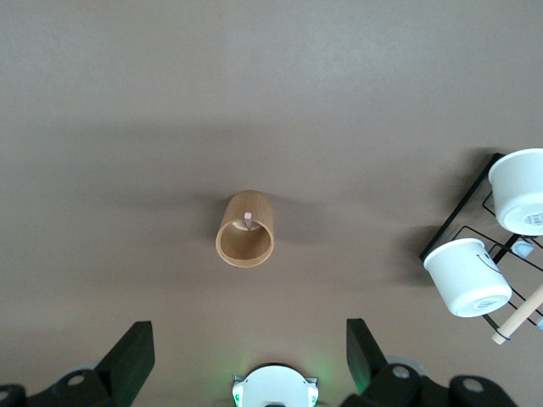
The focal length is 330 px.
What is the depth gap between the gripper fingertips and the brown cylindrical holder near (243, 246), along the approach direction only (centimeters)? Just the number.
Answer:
36.3
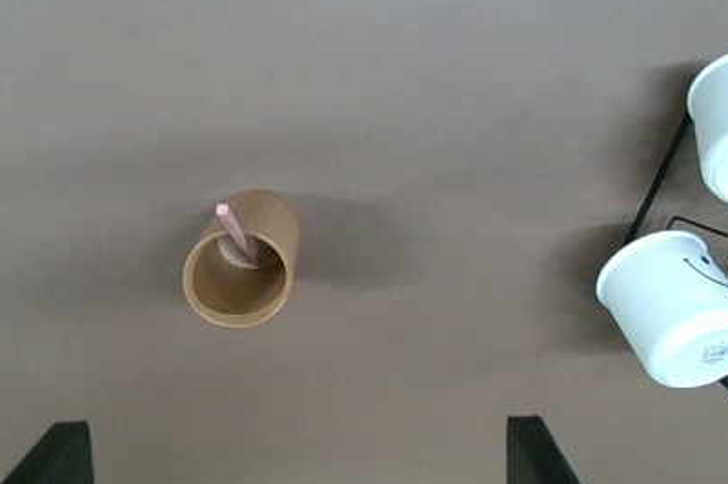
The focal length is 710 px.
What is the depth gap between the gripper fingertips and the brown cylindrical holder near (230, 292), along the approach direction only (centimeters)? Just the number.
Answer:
41.7
